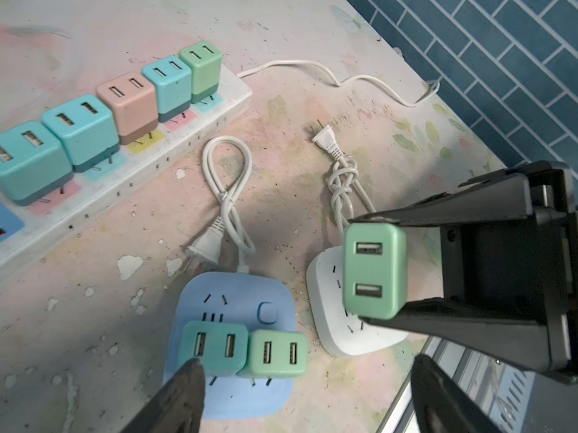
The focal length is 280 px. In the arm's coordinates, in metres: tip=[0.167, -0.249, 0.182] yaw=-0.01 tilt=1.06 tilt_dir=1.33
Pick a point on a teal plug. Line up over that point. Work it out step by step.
Teal plug: pixel (213, 346)
Going straight down, the gripper lands at: (229, 382)
Error right in the picture ≈ -0.019 m
Error up in the picture ≈ 0.017 m
Picture right, in the arm's axes = (cos(yaw), sin(yaw)) = (cos(-0.01), sin(-0.01)) = (1.000, -0.010)
Picture up, in the arm's axes = (-sin(yaw), cos(yaw)) = (0.010, 1.000)
Move = error right × picture right + error up × picture up = -0.019 × (1.000, -0.010) + 0.017 × (0.010, 1.000) = (-0.019, 0.017) m
Target = tip + move = (0.167, -0.249) + (-0.019, 0.017) = (0.148, -0.232) m
Length of the move = √((-0.019)² + 0.017²) = 0.025 m
Lined up before moving (within 0.02 m)? 0.025 ≥ 0.02, so no
